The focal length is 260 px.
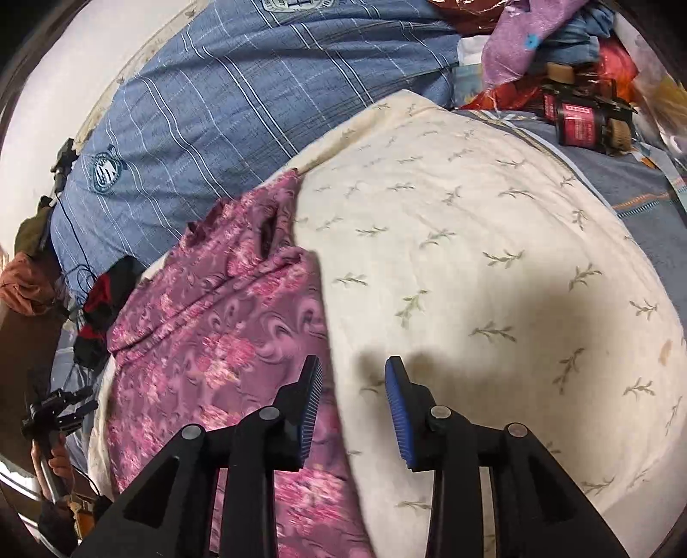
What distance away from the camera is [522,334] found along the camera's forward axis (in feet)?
0.39

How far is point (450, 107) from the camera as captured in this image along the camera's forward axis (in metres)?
0.35

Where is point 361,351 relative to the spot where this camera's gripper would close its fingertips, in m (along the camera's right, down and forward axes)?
(0.007, -0.002, 0.031)

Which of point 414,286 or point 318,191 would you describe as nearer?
point 414,286

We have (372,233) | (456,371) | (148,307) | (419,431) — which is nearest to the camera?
(419,431)

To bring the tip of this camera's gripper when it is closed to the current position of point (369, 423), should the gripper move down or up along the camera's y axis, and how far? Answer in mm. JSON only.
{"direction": "down", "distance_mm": 37}

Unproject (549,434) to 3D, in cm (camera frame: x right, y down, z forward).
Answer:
(9.9, 6.8, 8.7)

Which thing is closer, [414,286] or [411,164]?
[414,286]

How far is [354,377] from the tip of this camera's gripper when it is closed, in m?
0.03

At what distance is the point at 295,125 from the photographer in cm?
36.4

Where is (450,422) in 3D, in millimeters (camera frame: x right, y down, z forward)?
(32, 40, 72)

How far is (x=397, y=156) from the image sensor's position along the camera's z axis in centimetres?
26.0

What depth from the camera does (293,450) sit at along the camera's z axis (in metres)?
0.07

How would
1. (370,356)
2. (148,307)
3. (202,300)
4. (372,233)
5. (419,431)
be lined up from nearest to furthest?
(419,431) → (370,356) → (372,233) → (202,300) → (148,307)

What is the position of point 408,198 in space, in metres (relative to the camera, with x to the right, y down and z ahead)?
(0.052, -0.081, 0.211)

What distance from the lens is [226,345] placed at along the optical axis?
0.22 m

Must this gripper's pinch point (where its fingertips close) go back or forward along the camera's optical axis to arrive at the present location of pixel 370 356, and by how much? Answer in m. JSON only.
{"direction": "forward", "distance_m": 0.027}

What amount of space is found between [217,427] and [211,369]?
56 mm

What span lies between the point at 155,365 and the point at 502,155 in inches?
17.74

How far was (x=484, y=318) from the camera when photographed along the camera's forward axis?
5.37 inches

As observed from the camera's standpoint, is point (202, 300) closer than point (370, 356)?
No

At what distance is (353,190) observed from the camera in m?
0.26

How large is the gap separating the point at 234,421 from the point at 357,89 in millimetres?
467

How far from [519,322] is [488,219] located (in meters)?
0.08

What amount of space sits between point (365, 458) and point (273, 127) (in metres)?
0.46

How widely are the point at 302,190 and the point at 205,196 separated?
0.802ft

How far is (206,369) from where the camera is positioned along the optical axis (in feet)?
0.70
